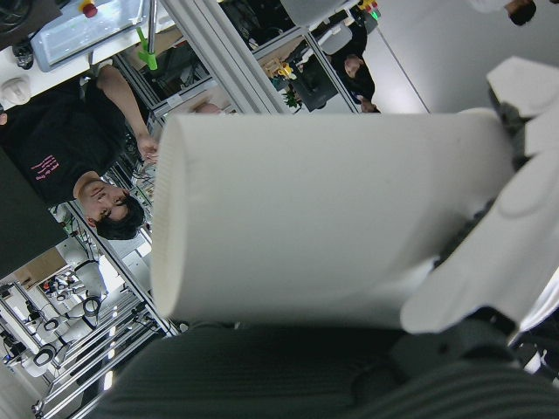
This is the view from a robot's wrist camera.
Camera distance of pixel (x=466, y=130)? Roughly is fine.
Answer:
11 cm
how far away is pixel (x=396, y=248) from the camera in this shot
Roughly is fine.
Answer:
10 cm
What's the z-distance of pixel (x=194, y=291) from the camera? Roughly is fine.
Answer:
10 cm
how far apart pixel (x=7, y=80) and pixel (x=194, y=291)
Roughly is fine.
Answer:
114 cm
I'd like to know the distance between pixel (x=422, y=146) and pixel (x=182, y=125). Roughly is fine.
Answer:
6 cm
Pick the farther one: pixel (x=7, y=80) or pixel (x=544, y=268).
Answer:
pixel (x=7, y=80)
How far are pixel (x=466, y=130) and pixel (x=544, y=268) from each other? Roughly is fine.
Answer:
4 cm
